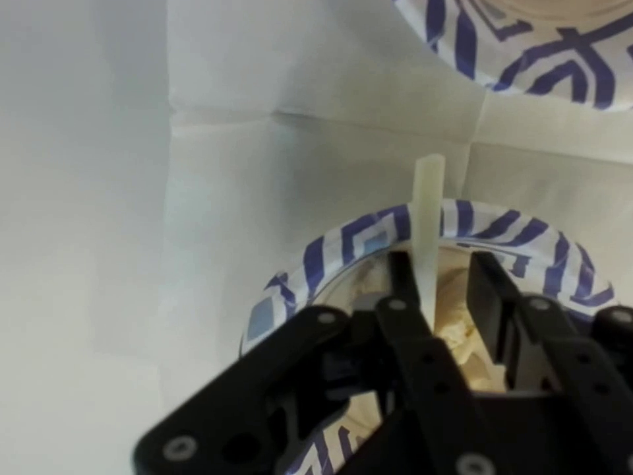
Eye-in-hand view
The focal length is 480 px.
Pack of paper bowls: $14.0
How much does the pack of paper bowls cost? $14.0
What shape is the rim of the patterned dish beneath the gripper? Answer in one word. Round
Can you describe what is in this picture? A black gripper reaches over a round blue-and-white patterned dish with pale food in it, with a pale stick-like item between its jaws and another patterned dish nearby on a creased white surface.
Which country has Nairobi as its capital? Kenya
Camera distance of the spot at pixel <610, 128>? roughly 183 mm
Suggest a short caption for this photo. Robot gripper above a patterned bowl
